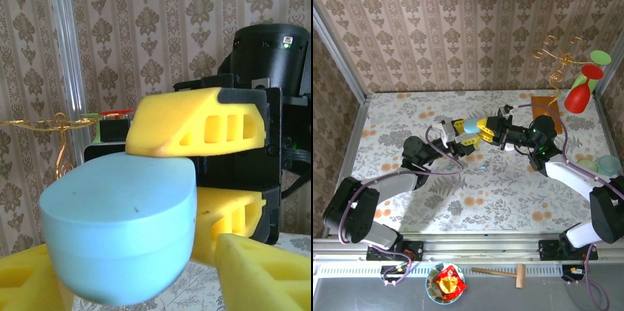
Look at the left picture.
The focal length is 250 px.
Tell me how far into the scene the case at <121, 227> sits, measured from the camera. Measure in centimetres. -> Approx. 4.8 centimetres.
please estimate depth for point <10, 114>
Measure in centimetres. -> Approx. 58.9 centimetres.
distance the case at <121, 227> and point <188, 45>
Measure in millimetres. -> Approx. 699 millimetres.
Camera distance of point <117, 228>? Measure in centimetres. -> Approx. 4.8 centimetres.
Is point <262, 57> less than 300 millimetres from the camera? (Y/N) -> Y.
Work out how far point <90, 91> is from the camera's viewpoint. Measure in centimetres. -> Approx. 78.9 centimetres.
